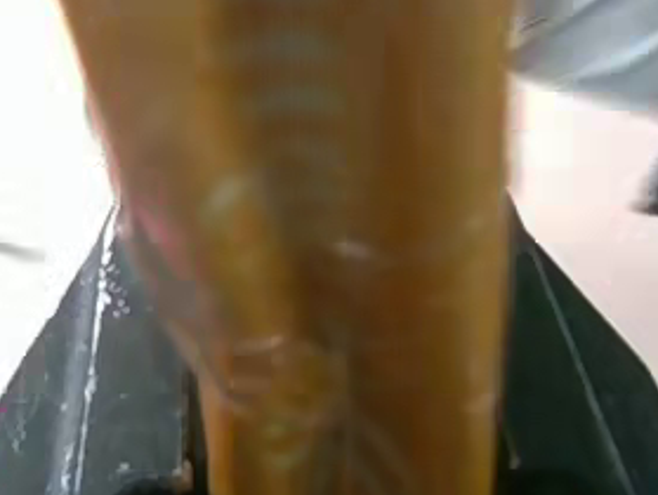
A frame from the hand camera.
Checking: how far is the surface at [53, 342] from my camera right now?
approx. 6.7 cm
How far back from the lens is the surface at [1, 434]?
approx. 6.3 cm
What distance is the surface at [581, 489] from the camera at?
approx. 6.4 cm
